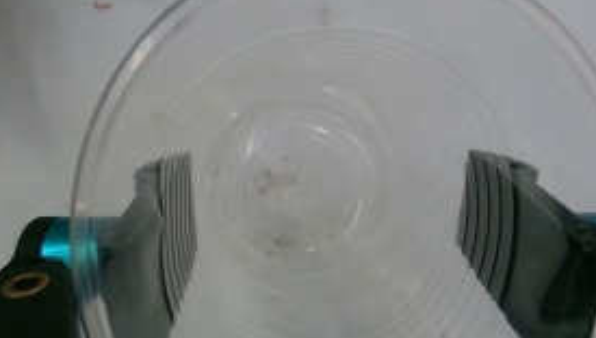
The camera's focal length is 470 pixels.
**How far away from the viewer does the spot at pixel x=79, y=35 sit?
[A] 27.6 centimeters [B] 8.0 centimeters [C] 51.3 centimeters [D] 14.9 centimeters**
A

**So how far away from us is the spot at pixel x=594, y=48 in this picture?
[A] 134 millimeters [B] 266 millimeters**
B

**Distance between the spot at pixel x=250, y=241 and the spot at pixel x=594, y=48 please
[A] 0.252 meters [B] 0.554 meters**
A

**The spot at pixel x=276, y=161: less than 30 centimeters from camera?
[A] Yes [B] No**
A

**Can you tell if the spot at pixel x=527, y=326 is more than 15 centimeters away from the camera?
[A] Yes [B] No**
B

